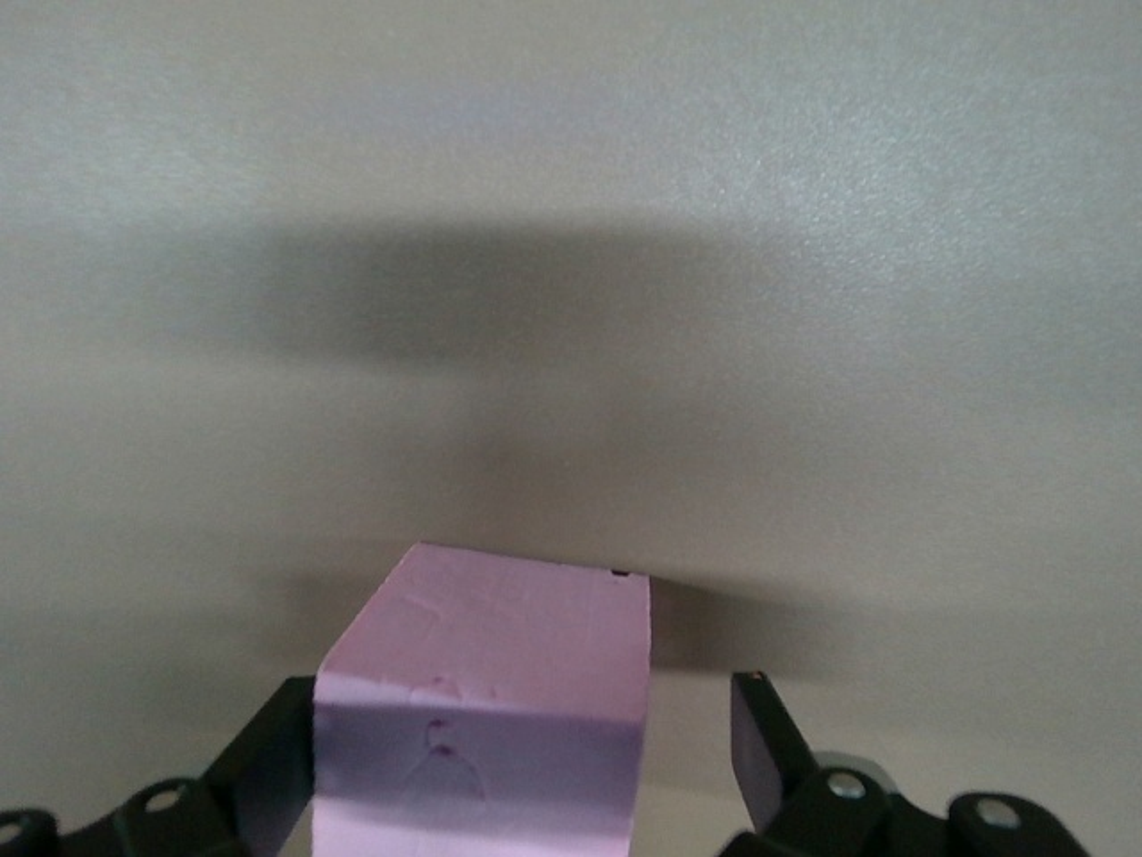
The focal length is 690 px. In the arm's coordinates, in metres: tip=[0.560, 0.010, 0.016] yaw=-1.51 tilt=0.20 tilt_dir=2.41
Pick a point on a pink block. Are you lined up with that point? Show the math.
Pink block: at (482, 715)
Spot straight below the gripper: (529, 682)
Offset right in the image: about 0.000 m
Offset up in the image: about 0.020 m, ignoring height (the point only appears below the landing spot because of the viewpoint)
Image right, in the arm's axes = (cos(yaw), sin(yaw)) = (cos(-1.51), sin(-1.51)) = (0.061, -0.998)
Image up, in the arm's axes = (-sin(yaw), cos(yaw)) = (0.998, 0.061)
Move = offset right * image right + offset up * image up = 0.000 * (0.061, -0.998) + 0.020 * (0.998, 0.061) = (0.020, 0.001) m
Target = tip + move = (0.560, 0.010) + (0.020, 0.001) = (0.580, 0.011) m
Distance to move = sqrt(0.020^2 + 0.001^2) = 0.02002 m
Lined up (within 0.02 m)? 0.02002 >= 0.02, so no
